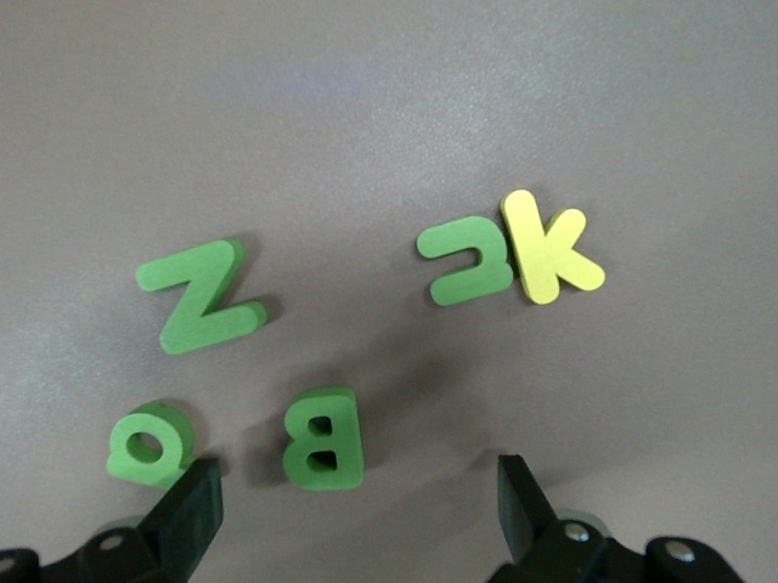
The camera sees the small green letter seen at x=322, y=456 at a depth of 152 mm.
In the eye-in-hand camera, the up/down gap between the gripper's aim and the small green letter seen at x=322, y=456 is 9 mm up.
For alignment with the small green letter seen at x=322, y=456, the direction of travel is left.
